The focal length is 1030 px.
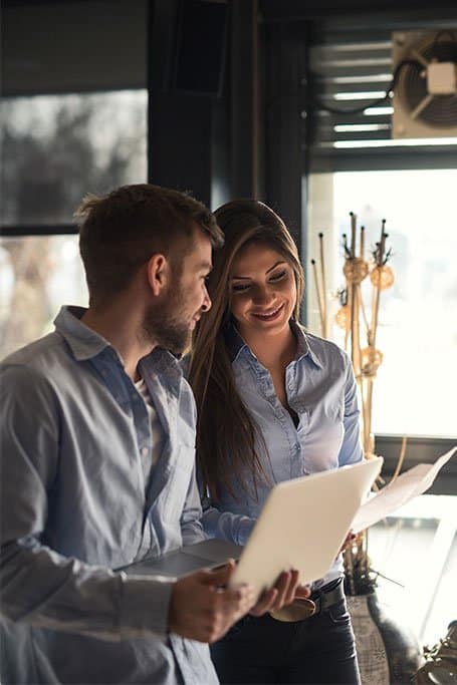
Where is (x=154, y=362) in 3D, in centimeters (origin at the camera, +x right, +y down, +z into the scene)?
(-14, 4, 187)

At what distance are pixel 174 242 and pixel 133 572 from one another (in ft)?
1.81

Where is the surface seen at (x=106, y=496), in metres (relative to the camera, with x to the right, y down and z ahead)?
(-0.19, 0.25, 1.65)

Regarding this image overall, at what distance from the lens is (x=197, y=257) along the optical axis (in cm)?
177

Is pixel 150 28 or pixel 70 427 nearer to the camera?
pixel 70 427

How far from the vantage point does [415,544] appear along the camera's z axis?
10.8ft

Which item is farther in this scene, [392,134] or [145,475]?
[392,134]

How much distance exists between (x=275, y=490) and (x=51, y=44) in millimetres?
2487

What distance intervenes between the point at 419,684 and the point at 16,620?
1.60 m

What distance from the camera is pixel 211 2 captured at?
3.15m

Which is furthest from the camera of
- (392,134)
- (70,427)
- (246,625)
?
(392,134)

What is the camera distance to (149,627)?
151cm

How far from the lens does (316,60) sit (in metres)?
3.34

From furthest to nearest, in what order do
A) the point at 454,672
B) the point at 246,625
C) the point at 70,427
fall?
the point at 454,672
the point at 246,625
the point at 70,427

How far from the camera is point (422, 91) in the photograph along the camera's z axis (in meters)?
3.23

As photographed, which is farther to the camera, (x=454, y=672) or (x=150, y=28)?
(x=150, y=28)

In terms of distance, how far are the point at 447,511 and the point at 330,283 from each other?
815 mm

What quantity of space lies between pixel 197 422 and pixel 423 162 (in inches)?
57.0

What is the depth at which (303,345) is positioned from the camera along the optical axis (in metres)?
2.27

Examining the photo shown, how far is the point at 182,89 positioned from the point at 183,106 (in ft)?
0.46

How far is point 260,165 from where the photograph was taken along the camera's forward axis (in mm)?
3346

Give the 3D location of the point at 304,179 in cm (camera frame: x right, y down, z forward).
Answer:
(25, -53, 334)

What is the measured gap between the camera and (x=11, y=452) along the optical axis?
4.96 feet
